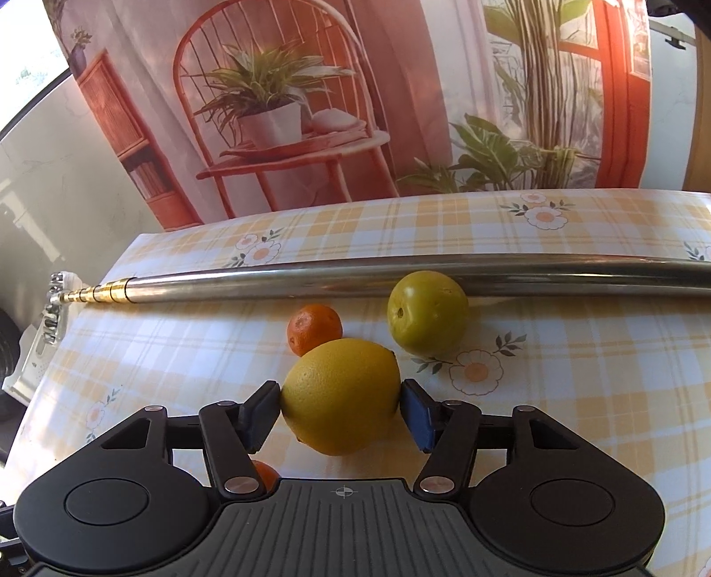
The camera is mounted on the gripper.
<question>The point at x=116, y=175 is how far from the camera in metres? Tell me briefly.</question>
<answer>Close to 0.909 meters.</answer>
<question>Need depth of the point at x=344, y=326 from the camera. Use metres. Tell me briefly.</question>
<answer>Depth: 0.225 meters.</answer>
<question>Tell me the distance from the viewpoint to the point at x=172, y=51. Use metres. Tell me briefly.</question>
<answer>Somewhere near 0.450 meters.</answer>
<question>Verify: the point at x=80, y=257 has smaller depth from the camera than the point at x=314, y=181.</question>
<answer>No</answer>
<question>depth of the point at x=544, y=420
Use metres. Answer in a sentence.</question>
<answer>It's about 0.075 meters away.</answer>
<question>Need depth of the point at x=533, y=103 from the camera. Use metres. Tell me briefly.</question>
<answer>Approximately 0.392 meters.</answer>
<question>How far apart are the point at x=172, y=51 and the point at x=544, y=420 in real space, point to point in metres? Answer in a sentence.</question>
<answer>That's roughly 0.774 meters.</answer>
